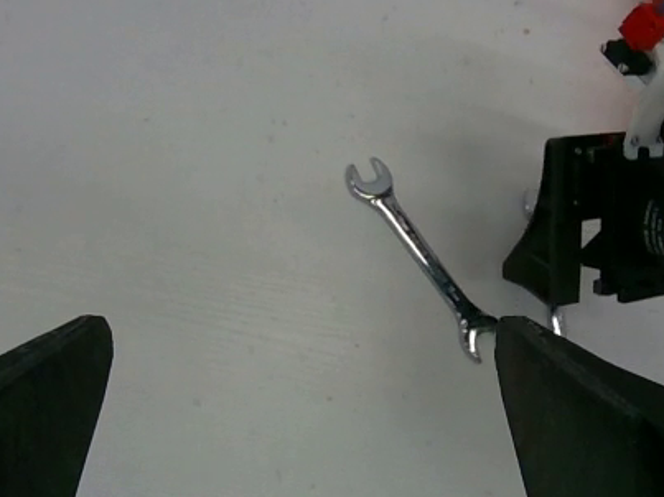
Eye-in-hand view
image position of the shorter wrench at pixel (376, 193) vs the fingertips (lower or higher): Higher
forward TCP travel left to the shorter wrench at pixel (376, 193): 0.25 metres
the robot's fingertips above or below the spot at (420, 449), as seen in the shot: Above
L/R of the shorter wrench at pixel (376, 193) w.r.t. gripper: Right
